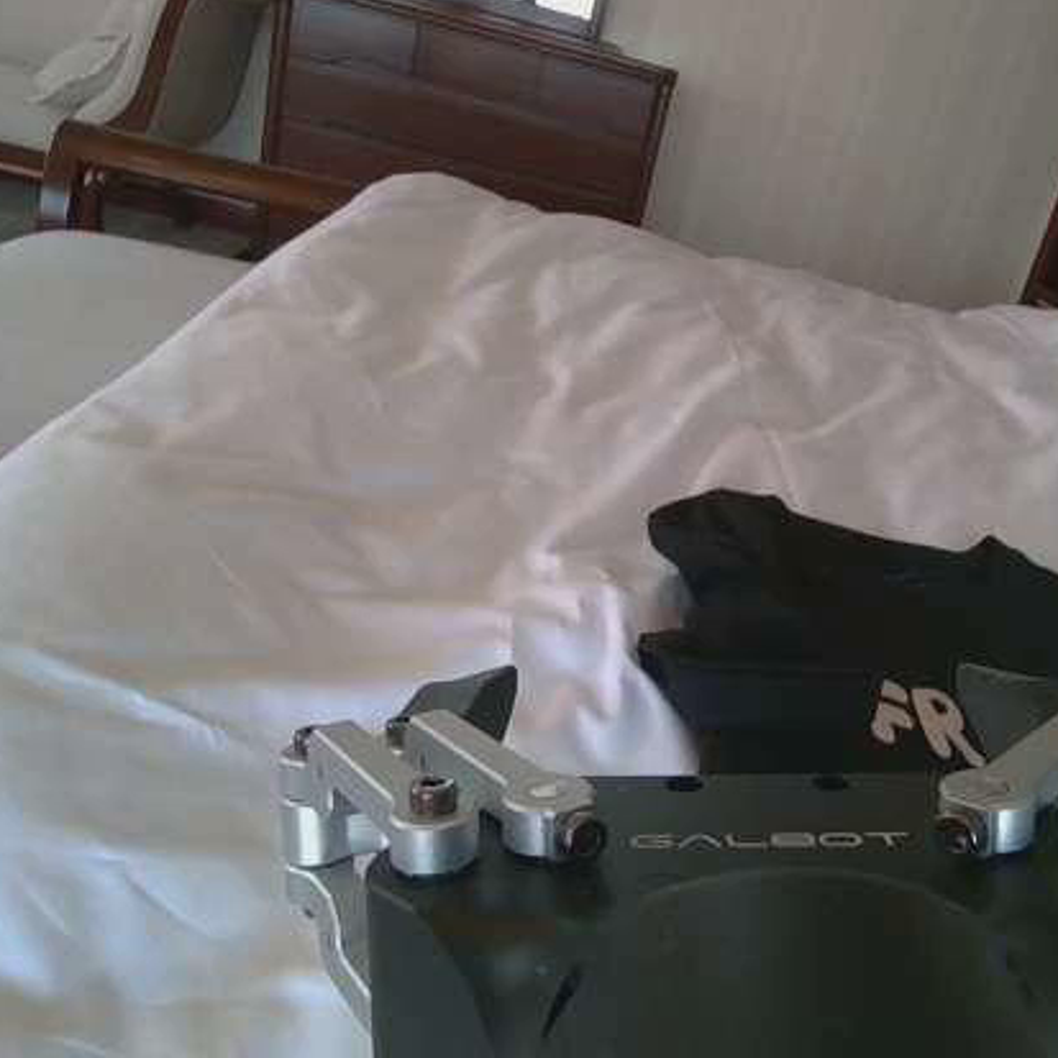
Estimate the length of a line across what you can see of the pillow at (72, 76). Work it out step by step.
True span: about 29.2 cm
Edge pixels: (38, 101), (126, 39)
Span in the image = sqrt((126 - 38)^2 + (101 - 39)^2) = 108 px
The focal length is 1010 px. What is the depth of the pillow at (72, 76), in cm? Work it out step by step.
Distance from the camera = focal length * true span / span in the image = 1010 * 29.2 / 108 = 273.1 cm
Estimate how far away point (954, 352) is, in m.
1.46
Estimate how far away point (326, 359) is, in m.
0.72
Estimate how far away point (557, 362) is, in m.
0.92
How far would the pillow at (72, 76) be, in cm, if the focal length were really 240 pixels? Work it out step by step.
Distance from the camera = focal length * true span / span in the image = 240 * 29.2 / 108 = 64.9 cm
